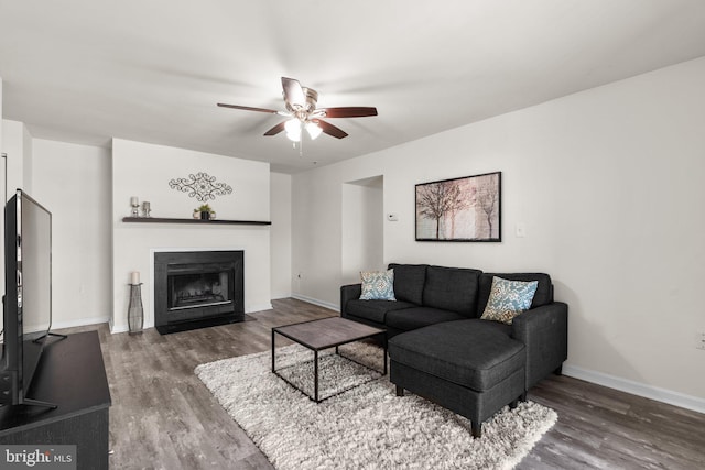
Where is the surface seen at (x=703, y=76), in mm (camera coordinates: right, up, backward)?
(2508, 1134, -2395)

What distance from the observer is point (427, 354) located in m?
2.29

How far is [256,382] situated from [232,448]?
32.6 inches

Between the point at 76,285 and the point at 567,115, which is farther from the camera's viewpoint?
the point at 76,285

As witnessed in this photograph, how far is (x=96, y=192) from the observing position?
4.76m

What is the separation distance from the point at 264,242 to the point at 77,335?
11.8ft

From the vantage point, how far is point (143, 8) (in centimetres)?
186

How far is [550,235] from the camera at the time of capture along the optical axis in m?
3.15

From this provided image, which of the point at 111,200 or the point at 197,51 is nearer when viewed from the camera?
the point at 197,51

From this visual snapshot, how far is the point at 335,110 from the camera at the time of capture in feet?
8.57

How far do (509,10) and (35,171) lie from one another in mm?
5551

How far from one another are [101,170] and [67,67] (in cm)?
272

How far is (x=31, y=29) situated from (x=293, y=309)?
451 cm

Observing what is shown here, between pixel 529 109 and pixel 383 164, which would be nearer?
pixel 529 109

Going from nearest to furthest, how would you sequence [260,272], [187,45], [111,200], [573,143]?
[187,45], [573,143], [111,200], [260,272]

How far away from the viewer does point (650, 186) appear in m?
2.61

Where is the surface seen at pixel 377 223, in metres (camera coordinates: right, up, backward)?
(0.44, 0.20, -5.93)

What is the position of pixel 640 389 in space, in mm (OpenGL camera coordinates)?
(2270, -1215, -2639)

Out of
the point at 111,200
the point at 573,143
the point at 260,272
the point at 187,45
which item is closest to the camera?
the point at 187,45

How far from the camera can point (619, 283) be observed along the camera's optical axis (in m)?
2.76

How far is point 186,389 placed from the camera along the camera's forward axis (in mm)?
2740

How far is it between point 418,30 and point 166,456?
9.62 ft

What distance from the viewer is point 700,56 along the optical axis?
2.39 m
